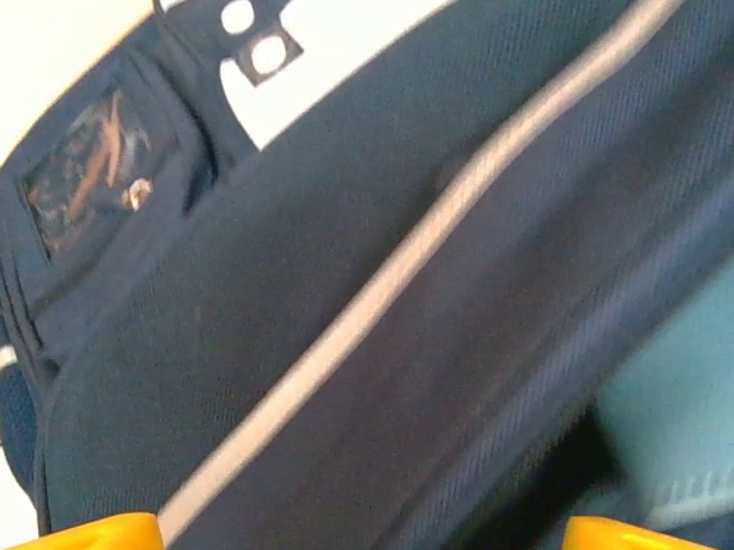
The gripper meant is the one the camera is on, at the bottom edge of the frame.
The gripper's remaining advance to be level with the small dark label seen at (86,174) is 9 in.
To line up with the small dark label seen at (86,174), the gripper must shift left.
